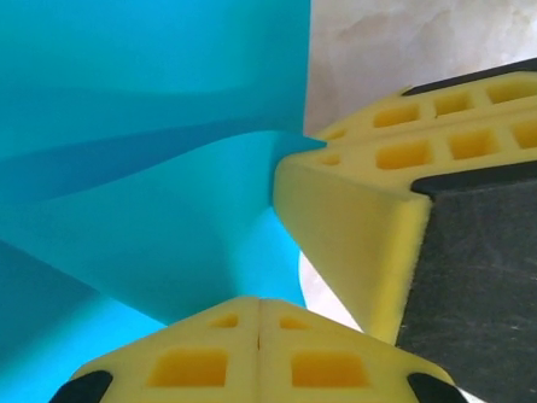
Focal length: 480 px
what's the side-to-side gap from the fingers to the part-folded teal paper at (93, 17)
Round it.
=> left 3 centimetres
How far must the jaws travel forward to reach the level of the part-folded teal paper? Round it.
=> approx. 2 centimetres
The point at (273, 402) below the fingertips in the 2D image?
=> yes
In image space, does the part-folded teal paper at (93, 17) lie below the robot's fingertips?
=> no
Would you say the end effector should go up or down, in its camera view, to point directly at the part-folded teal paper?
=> up
